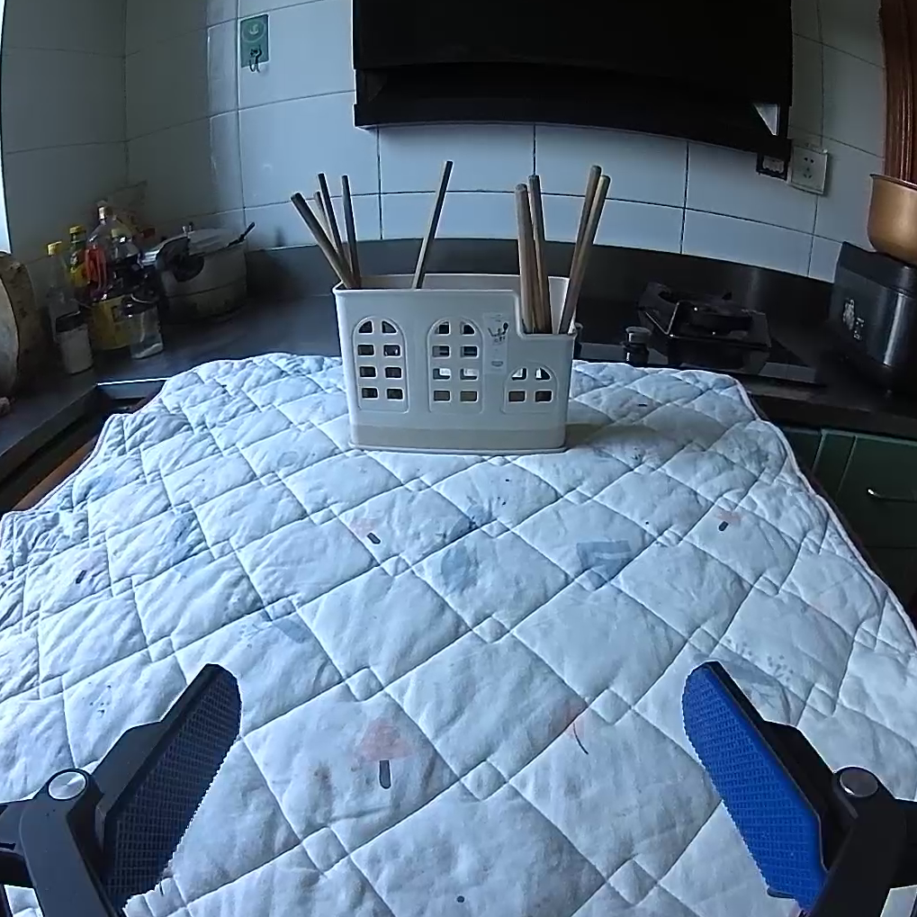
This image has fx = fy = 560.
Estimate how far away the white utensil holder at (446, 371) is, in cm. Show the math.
True size ≈ 18.7 cm
Edges: (343, 363), (571, 363)
Size in the image = 571 − 343 = 228 px
Distance from the camera = focal length × true size ÷ size in the image = 560 × 18.7 ÷ 228 = 45.9 cm
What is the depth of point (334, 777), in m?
0.224
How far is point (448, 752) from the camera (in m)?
0.238
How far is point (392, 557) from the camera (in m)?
0.359
